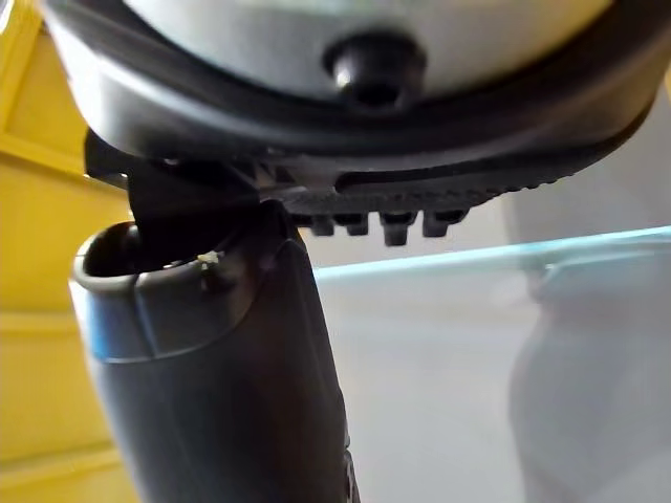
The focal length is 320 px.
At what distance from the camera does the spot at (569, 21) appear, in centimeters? The spot at (569, 21) sits about 4.5 centimeters away.
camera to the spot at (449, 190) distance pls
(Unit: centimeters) Around 7.6 centimeters.
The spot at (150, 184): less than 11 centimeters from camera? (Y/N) Y.
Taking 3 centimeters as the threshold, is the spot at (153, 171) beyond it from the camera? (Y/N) Y.
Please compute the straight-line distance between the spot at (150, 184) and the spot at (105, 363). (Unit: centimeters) Roughly 3.6 centimeters.
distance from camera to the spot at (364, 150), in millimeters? The spot at (364, 150) sits about 57 millimeters away.
